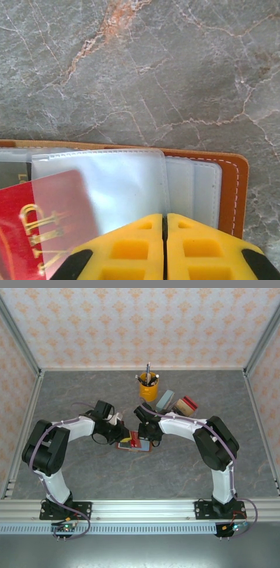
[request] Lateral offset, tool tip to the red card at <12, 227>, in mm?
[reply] Left: 58 mm.
